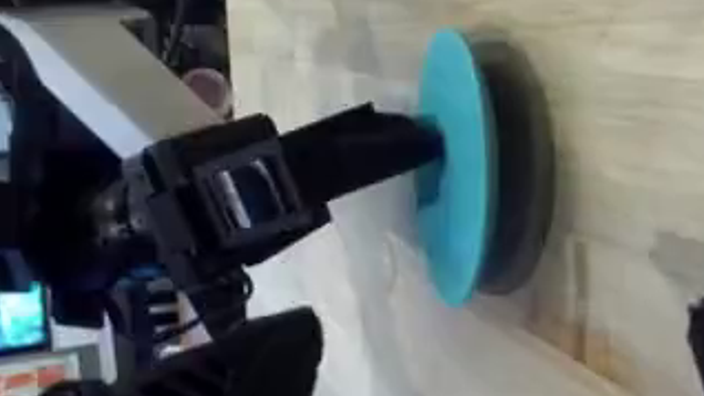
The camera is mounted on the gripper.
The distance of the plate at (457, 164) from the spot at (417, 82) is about 0.076 meters.
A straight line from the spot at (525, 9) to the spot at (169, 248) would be 0.189 meters long.
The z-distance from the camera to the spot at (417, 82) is 0.403 meters.
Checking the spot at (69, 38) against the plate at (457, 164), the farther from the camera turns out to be the spot at (69, 38).
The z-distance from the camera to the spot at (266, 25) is 0.669 meters.
